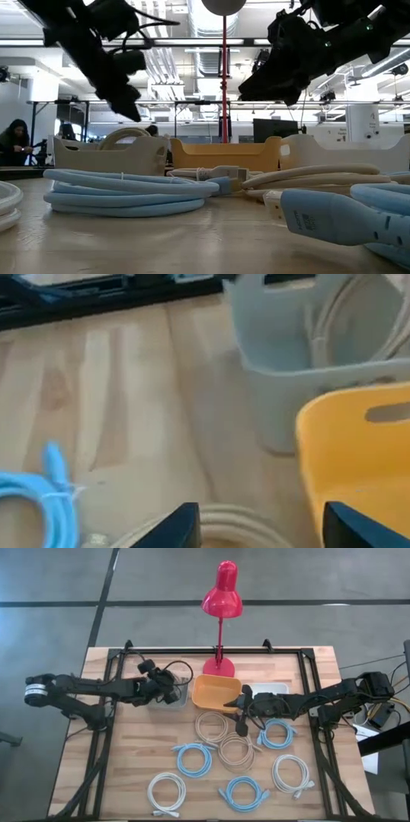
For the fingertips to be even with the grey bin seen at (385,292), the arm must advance 264 mm.
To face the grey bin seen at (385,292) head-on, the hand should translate 113 mm to the right and 64 mm up.
